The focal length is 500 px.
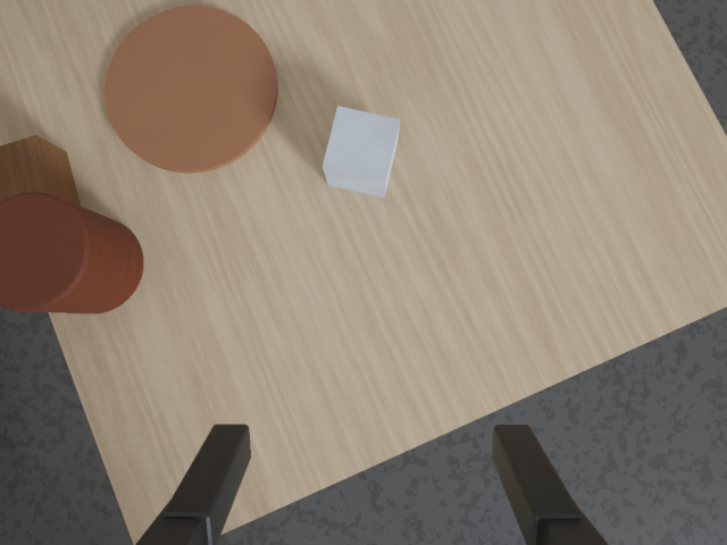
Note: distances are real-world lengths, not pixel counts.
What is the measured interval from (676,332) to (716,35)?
0.16 meters

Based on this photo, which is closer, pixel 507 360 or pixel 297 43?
pixel 507 360

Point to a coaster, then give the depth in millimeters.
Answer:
(191,89), 266 millimeters

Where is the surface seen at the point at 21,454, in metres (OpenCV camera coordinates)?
(-0.172, 0.092, 0.251)

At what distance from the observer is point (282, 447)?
24.9cm

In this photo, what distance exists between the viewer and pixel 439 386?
25.1cm

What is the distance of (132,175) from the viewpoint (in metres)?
0.27

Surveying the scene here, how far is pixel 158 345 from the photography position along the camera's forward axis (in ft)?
0.84

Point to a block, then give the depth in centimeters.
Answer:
(360, 151), 23.3 centimeters

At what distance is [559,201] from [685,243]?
0.07m

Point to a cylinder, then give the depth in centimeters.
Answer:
(65, 257), 20.8 centimeters

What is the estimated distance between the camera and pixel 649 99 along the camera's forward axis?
0.867ft

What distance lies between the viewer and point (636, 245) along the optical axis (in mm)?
256

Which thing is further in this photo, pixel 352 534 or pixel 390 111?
pixel 390 111

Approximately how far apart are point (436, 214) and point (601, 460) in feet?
0.48

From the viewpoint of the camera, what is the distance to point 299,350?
0.833ft

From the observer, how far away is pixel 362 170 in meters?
0.23

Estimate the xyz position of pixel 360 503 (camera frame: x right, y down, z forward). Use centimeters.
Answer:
(-0.1, 11.4, 24.6)

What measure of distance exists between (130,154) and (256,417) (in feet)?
0.50
